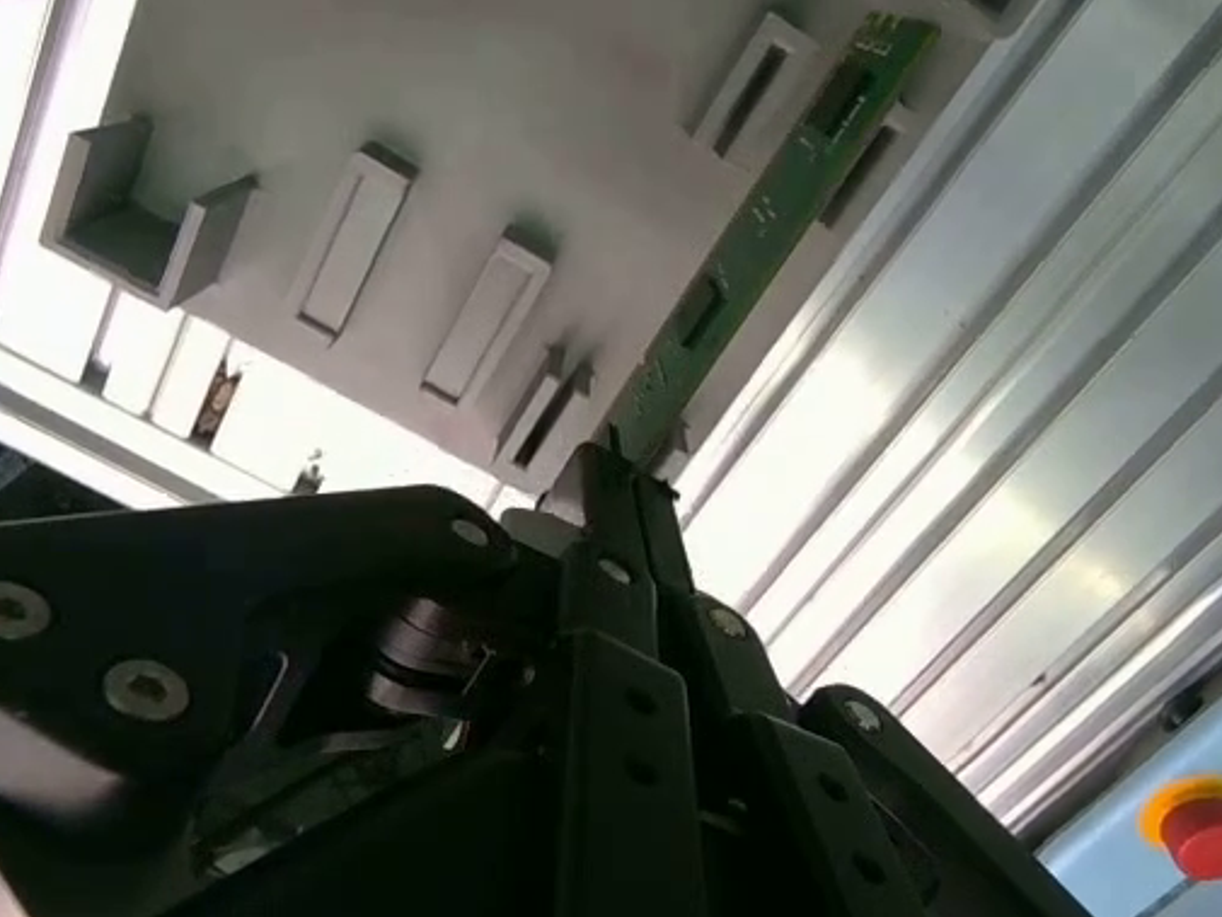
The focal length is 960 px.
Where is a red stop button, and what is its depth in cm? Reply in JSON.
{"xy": [1211, 835], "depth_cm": 33.3}
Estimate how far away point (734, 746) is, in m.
0.104
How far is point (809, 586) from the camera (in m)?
0.353
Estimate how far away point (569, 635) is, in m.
0.102
